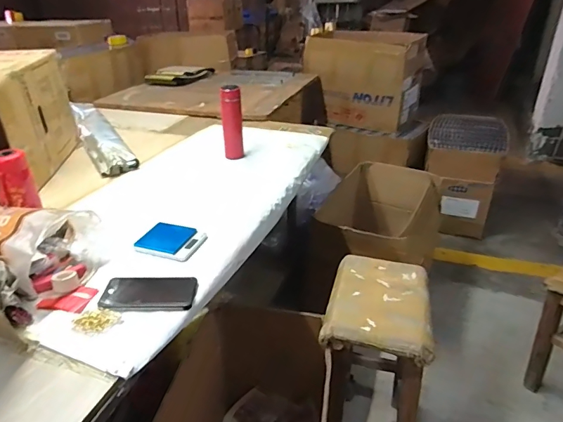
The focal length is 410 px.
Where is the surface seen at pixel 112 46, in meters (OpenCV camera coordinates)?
(-1.034, -1.002, 2.418)

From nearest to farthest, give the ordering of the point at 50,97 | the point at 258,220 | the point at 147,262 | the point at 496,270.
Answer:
the point at 147,262, the point at 258,220, the point at 50,97, the point at 496,270

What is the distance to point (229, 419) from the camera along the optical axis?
1258mm

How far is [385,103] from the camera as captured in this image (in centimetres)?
232.9

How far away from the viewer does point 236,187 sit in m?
1.144

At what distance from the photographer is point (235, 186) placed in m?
1.147

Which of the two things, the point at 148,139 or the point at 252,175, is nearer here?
the point at 252,175

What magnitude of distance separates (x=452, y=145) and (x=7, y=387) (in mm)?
2156

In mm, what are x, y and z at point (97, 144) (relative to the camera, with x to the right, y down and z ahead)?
(-601, -219, 1291)

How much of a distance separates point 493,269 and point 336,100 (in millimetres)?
1254

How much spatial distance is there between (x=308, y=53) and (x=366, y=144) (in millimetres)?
644

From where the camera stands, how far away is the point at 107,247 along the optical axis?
2.814ft

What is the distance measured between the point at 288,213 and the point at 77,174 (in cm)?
82.9

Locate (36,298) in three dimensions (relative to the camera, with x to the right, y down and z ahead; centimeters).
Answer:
(-43.9, 15.5, 70.5)

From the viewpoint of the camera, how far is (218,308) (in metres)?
1.052

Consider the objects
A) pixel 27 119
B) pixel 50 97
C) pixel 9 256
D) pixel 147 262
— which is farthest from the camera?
pixel 50 97

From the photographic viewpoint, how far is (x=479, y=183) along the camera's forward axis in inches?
88.40

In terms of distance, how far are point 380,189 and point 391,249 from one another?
0.622 m

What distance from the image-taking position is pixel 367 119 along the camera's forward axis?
246.1 cm

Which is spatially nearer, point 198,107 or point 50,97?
point 50,97

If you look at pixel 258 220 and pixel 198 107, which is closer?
pixel 258 220

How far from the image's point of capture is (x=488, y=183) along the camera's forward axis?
2232 millimetres

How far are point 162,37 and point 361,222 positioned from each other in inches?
66.49
